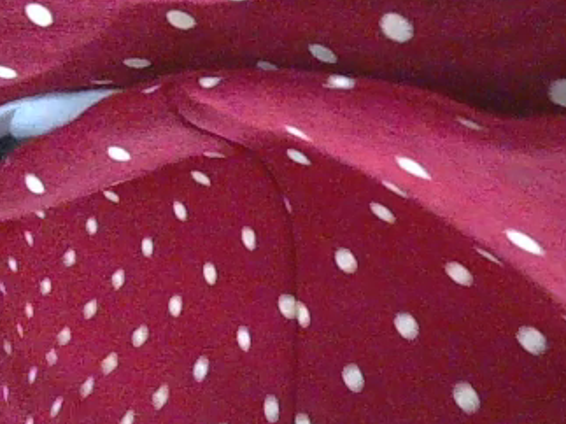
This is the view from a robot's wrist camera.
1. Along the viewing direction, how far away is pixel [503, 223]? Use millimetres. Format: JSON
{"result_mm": 79}
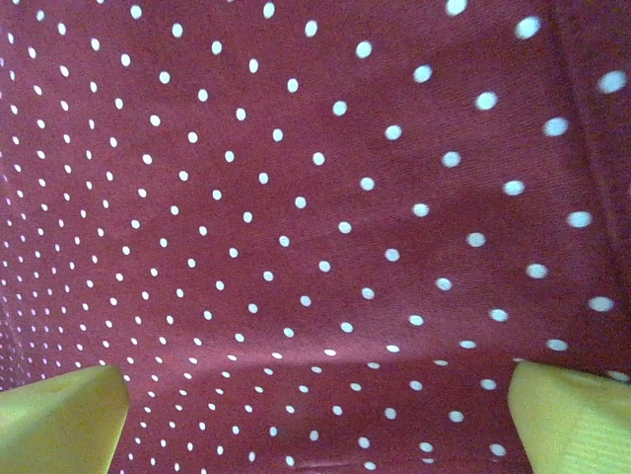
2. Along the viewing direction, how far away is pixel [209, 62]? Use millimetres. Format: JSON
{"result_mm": 107}
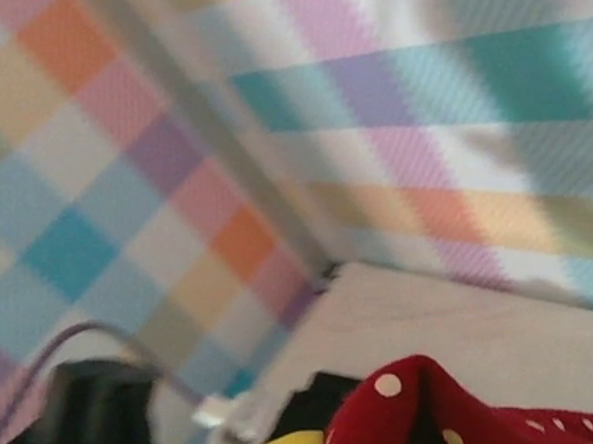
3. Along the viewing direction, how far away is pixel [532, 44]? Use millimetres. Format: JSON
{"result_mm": 446}
